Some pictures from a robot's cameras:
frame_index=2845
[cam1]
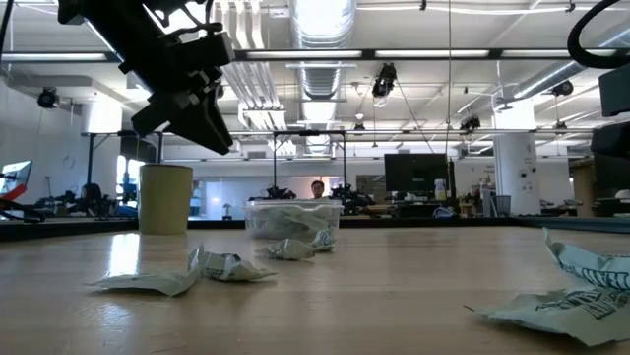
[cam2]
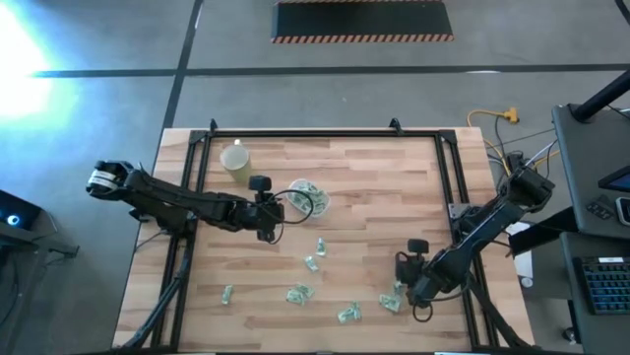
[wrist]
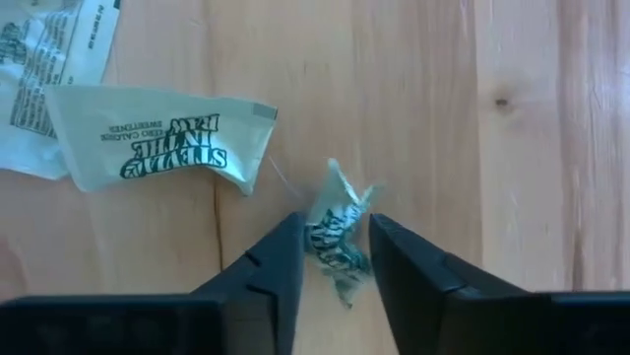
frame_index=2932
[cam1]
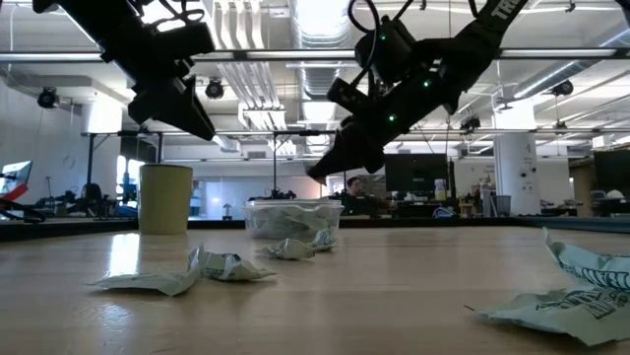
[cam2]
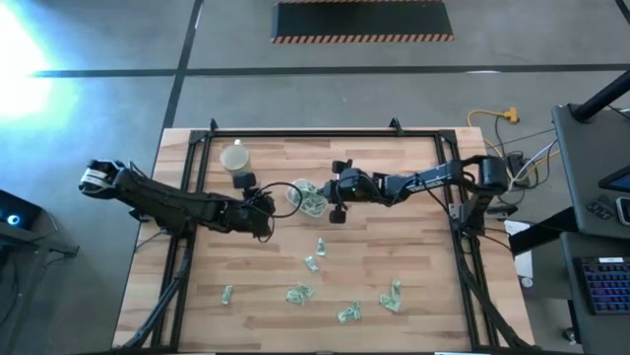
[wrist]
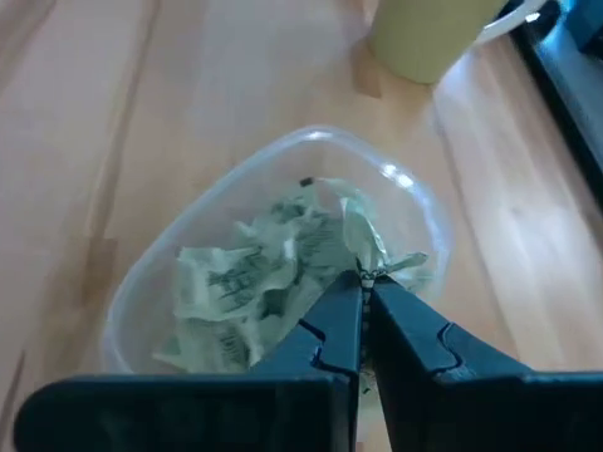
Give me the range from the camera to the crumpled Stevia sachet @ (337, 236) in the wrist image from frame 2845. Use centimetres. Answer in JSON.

{"result_cm": 10.1}

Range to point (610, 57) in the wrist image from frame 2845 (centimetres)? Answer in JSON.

{"result_cm": 11.6}

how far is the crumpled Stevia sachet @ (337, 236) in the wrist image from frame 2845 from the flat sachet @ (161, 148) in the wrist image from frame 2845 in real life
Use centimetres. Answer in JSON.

{"result_cm": 6.0}

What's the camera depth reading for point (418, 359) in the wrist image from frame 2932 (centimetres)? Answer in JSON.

{"result_cm": 6.5}

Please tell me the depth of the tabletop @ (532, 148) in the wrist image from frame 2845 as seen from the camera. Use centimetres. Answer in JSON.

{"result_cm": 11.5}

